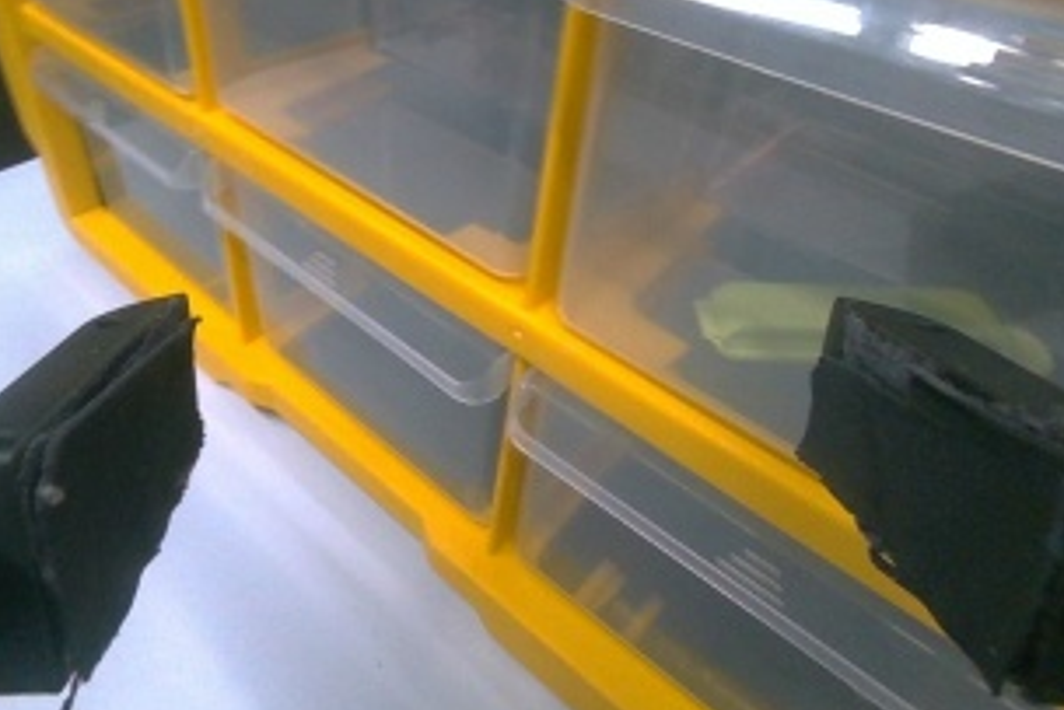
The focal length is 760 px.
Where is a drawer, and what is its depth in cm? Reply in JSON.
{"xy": [418, 355], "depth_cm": 18.2}
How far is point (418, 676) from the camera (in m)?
0.22
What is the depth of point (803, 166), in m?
0.11
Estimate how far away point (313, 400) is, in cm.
26.6
